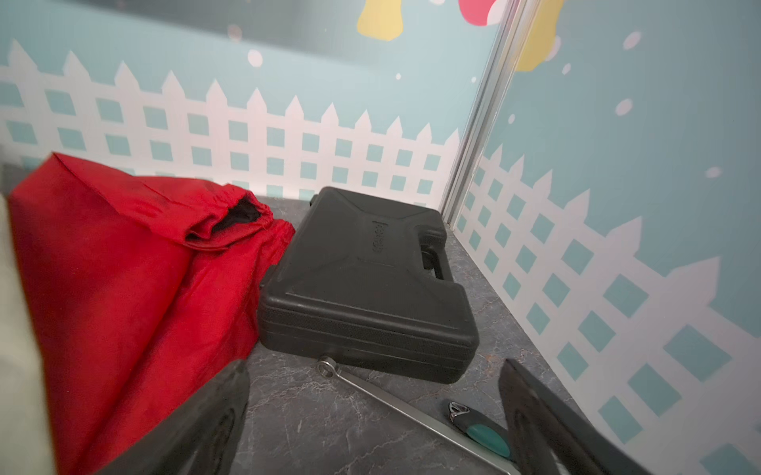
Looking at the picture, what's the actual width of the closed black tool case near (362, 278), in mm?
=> It's about 182mm across.
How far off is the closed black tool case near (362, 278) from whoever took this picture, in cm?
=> Its depth is about 25.0cm.
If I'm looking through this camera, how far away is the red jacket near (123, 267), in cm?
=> About 20.8cm.
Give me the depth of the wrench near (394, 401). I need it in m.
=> Around 0.220m.
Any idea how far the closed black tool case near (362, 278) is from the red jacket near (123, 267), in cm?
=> About 19.1cm.
